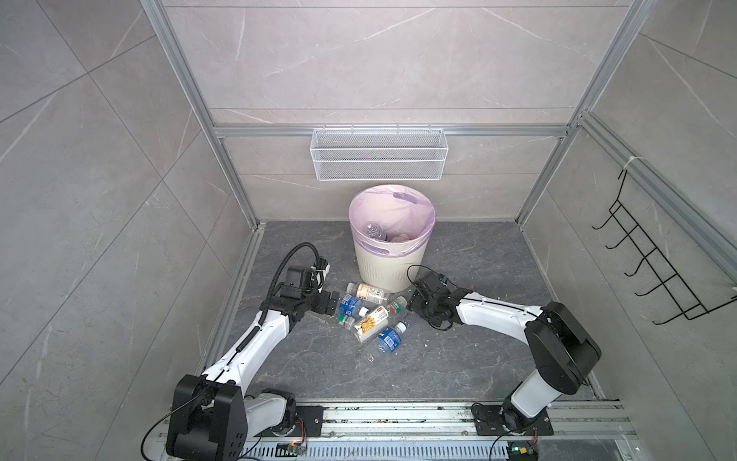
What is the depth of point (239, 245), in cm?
119.0
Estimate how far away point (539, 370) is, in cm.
49.7
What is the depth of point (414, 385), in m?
0.81
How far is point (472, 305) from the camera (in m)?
0.62
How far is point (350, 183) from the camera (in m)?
1.11
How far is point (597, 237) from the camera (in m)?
0.86
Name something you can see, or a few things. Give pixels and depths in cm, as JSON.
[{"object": "white wire mesh basket", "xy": [406, 158], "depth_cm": 89.8}, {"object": "black wire hook rack", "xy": [620, 212], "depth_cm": 77.3}, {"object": "aluminium mounting rail", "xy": [594, 422], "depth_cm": 76.6}]
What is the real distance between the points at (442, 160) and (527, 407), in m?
0.70
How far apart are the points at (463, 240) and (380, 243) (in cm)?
52.7
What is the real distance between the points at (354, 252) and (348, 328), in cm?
24.3
